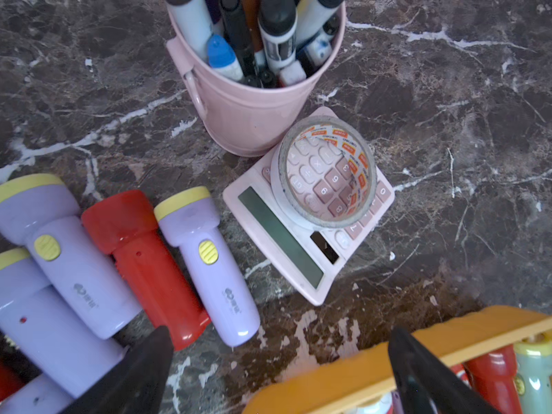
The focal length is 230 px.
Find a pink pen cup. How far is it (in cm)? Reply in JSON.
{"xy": [248, 115], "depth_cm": 14.3}
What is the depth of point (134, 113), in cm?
21.2
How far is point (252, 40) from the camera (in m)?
0.110
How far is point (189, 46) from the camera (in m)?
0.111
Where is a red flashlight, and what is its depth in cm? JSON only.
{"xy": [119, 222], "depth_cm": 16.8}
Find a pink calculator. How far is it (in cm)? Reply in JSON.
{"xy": [308, 250], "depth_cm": 20.2}
